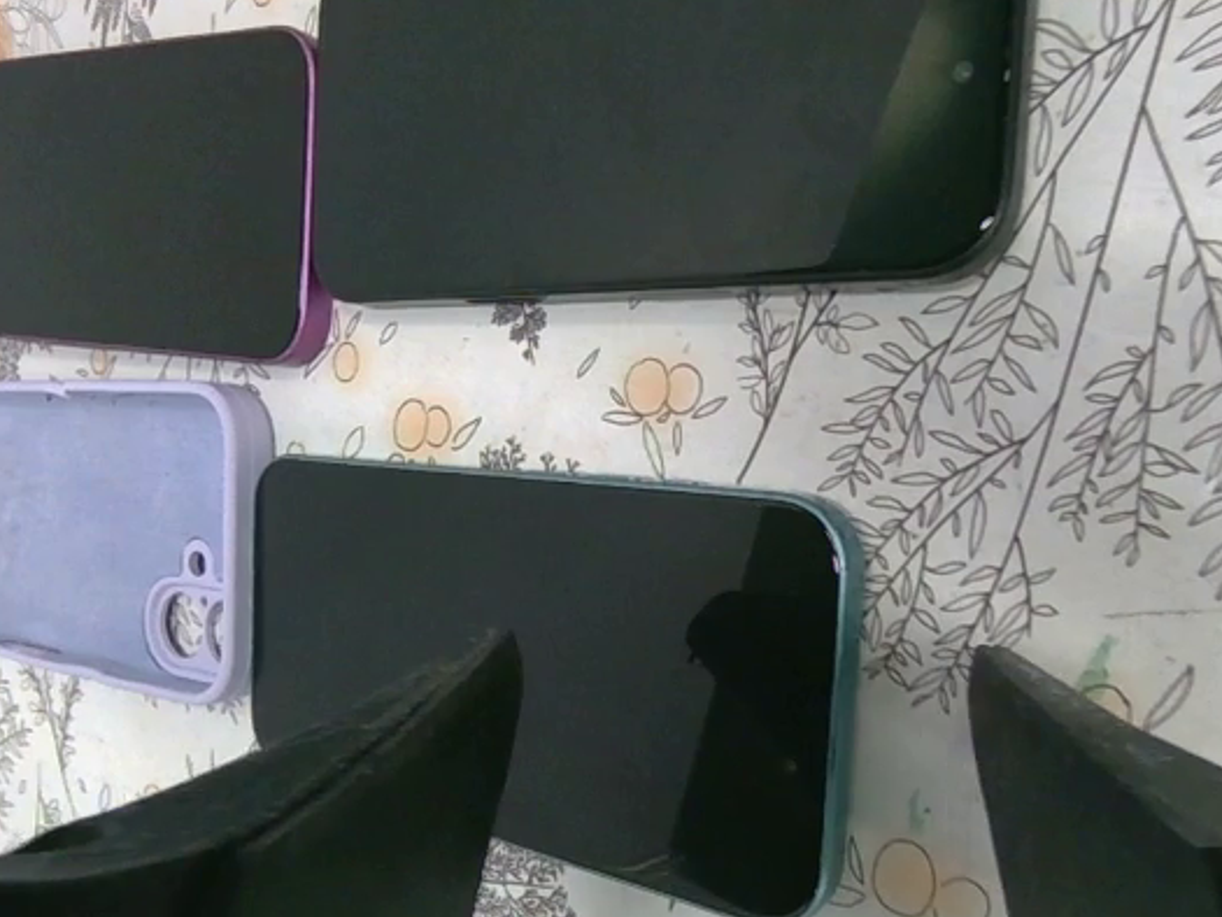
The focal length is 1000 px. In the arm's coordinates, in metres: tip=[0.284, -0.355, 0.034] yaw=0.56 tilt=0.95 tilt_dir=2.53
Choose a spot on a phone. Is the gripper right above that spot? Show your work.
Phone: at (129, 150)
Going straight down, the gripper lands at: (777, 657)
Offset right in the image ≈ -0.170 m
Offset up in the image ≈ 0.110 m
Image right, in the arm's axes = (cos(yaw), sin(yaw)) = (cos(0.56), sin(0.56)) = (0.847, 0.531)
Image up, in the arm's axes = (-sin(yaw), cos(yaw)) = (-0.531, 0.847)
Move = offset right · image right + offset up · image up = -0.170 · (0.847, 0.531) + 0.110 · (-0.531, 0.847) = (-0.202, 0.003) m
New position = tip + move = (0.284, -0.355) + (-0.202, 0.003) = (0.082, -0.352) m
Length of the move = √((-0.202)² + 0.003²) = 0.202 m
Lined up (within 0.02 m)? 0.202 ≥ 0.02, so no
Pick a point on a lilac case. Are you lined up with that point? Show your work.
Lilac case: at (80, 475)
Going straight down, the gripper lands at: (777, 657)
Offset right in the image ≈ -0.208 m
Offset up in the image ≈ 0.034 m
Image right, in the arm's axes = (cos(yaw), sin(yaw)) = (cos(0.56), sin(0.56)) = (0.847, 0.531)
Image up, in the arm's axes = (-sin(yaw), cos(yaw)) = (-0.531, 0.847)
Move = offset right · image right + offset up · image up = -0.208 · (0.847, 0.531) + 0.034 · (-0.531, 0.847) = (-0.194, -0.082) m
New position = tip + move = (0.284, -0.355) + (-0.194, -0.082) = (0.090, -0.437) m
Length of the move = √((-0.194)² + (-0.082)²) = 0.211 m
Lined up (within 0.02 m)? 0.211 ≥ 0.02, so no
